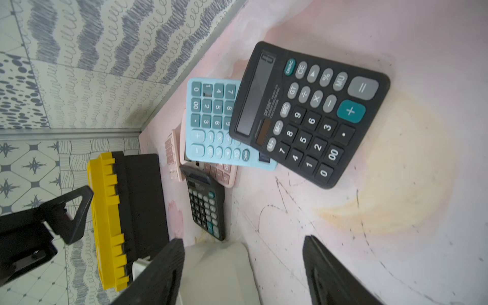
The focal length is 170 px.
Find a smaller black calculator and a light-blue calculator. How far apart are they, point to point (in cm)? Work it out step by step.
Smaller black calculator: pixel (206, 189), depth ≈ 34.7 cm
Light-blue calculator: pixel (211, 145), depth ≈ 26.6 cm
Gap across the image ≈ 8.6 cm
Depth gap = 34.7 - 26.6 = 8.1 cm
Straight-line distance = √(gap across the image² + depth gap²) = √(8.6² + 8.1²) = 11.8 cm
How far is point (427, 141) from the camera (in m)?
0.145
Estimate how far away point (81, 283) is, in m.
0.567
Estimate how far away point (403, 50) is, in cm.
15.1
